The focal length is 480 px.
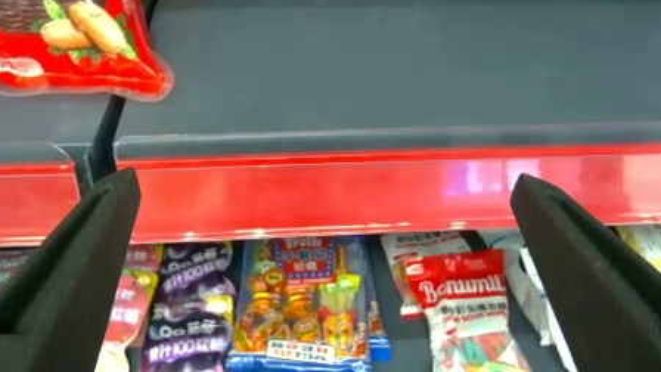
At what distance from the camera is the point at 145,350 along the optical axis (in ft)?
1.590

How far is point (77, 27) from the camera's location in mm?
254

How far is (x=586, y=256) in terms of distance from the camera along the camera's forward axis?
0.096 metres

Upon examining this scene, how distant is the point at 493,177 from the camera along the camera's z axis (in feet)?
0.789

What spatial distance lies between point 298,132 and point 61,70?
5.33 inches

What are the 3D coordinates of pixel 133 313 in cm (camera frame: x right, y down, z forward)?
(-21.4, 13.9, 50.3)

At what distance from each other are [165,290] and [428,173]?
39.7 cm

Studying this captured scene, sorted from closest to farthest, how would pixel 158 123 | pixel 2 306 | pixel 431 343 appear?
pixel 2 306
pixel 158 123
pixel 431 343

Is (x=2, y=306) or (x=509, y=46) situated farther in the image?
(x=509, y=46)

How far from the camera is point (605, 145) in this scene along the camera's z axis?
24.3cm

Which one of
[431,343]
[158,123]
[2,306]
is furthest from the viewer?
[431,343]

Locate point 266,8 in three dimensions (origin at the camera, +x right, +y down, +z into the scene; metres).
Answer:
(-0.042, -0.115, 0.315)

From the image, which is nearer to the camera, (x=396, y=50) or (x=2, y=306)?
(x=2, y=306)

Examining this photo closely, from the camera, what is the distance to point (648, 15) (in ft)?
1.043

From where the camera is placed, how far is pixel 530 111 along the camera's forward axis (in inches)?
9.83

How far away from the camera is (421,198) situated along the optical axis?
0.797ft

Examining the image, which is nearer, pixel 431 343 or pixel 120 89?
pixel 120 89

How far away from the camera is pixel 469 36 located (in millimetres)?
295

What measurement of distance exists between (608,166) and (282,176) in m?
0.156

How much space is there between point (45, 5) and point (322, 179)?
0.583ft

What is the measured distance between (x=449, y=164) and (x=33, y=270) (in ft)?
0.624

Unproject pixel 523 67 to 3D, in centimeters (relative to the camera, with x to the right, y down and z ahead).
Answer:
(10.4, -6.4, 27.5)

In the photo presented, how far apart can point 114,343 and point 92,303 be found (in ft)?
1.518
